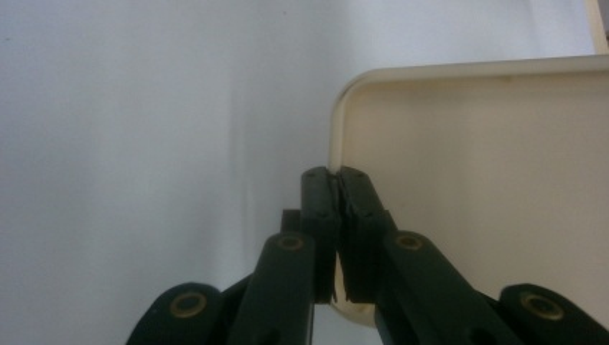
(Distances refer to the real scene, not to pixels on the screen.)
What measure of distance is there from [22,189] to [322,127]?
0.135 meters

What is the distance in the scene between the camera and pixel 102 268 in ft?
0.405

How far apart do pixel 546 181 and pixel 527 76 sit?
0.136 ft

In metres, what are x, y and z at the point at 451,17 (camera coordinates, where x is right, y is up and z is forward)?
(0.115, 0.120, 0.241)

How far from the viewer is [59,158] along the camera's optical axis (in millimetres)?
123

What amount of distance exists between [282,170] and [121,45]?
3.67 inches

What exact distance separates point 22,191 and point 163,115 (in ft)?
0.194

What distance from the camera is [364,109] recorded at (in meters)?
0.147

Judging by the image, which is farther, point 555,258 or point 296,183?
point 296,183

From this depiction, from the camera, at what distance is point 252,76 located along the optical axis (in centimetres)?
16.4

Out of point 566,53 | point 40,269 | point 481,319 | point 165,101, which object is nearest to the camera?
point 481,319

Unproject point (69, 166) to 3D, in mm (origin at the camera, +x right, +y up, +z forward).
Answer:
(-94, 3, 125)

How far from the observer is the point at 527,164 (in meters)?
0.122

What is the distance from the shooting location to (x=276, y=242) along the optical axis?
7.5 centimetres

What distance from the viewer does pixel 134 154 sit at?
0.135 metres

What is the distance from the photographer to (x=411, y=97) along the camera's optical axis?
13.9 cm

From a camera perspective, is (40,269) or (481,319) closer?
(481,319)

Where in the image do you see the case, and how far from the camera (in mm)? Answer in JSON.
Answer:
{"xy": [489, 178], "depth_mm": 127}
